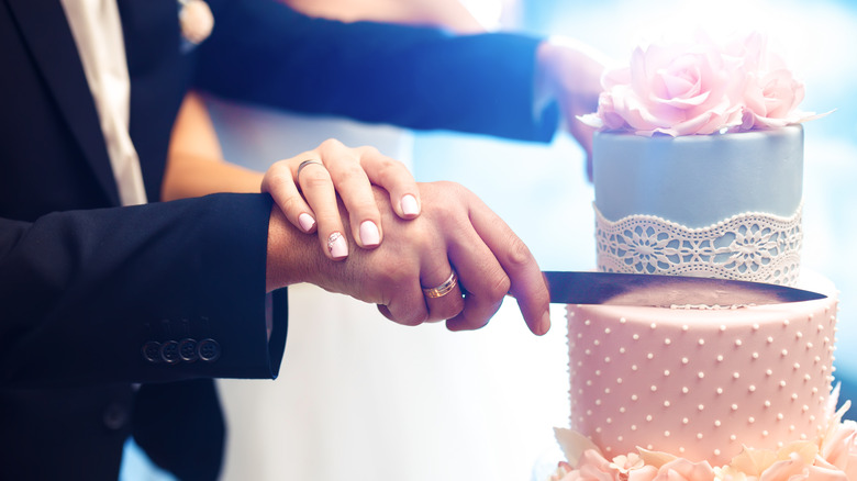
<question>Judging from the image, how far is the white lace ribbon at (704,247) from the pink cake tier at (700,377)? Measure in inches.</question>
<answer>They're about 3 inches apart.</answer>
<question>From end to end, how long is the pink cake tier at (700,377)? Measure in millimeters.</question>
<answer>around 157 millimeters</answer>
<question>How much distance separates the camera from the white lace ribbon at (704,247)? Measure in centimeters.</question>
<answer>I'd estimate 59 centimeters.</answer>
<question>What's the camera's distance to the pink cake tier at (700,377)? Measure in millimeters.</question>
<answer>The pink cake tier at (700,377) sits about 565 millimeters away.</answer>
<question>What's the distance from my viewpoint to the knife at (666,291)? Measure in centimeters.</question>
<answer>Its depth is about 58 centimeters.</answer>
